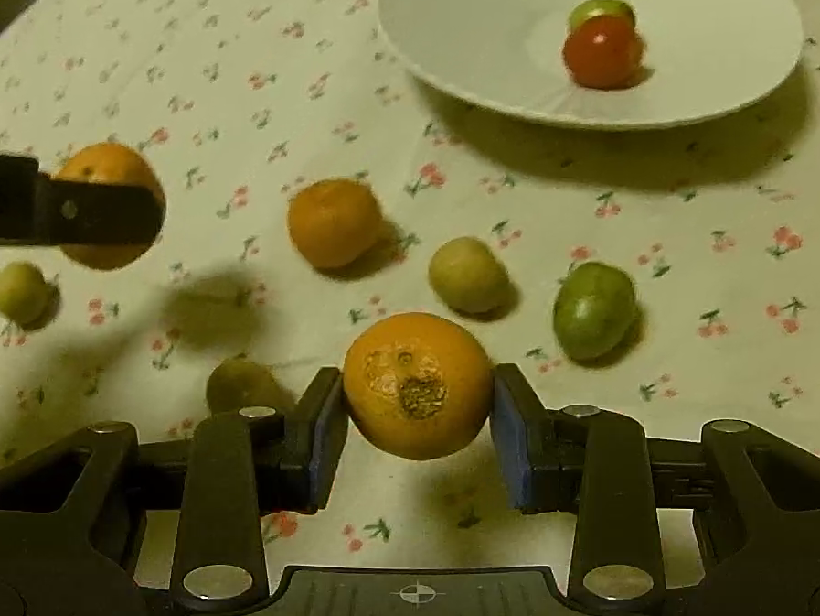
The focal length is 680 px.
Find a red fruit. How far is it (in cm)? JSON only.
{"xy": [603, 49], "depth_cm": 30.0}
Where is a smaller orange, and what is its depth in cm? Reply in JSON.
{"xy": [101, 161], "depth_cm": 18.8}
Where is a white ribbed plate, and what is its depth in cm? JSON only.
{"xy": [476, 5], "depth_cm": 35.5}
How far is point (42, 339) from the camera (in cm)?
25.7
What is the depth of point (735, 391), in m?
0.209
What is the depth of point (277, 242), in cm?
27.7
